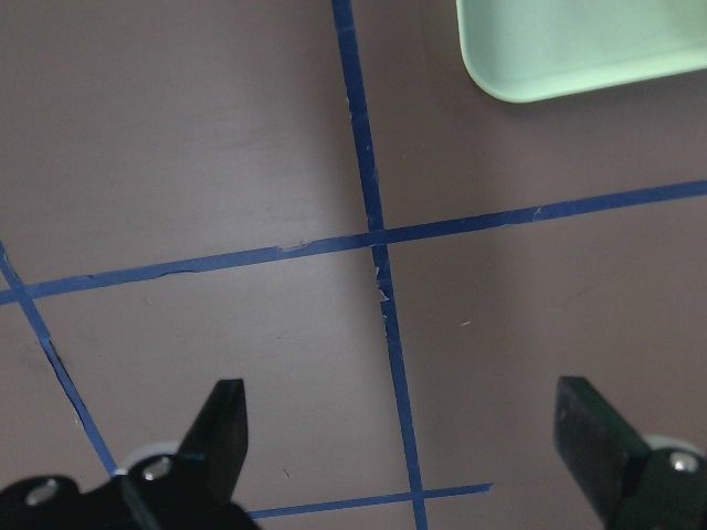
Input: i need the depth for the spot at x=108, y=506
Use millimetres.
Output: 95 mm
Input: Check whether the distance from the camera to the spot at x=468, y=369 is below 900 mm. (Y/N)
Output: Y
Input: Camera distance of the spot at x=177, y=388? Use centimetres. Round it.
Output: 38 cm
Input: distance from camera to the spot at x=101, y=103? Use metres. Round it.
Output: 0.29 m
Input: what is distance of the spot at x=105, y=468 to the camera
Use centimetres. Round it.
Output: 41 cm
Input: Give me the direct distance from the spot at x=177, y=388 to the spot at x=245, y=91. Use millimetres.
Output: 219 mm
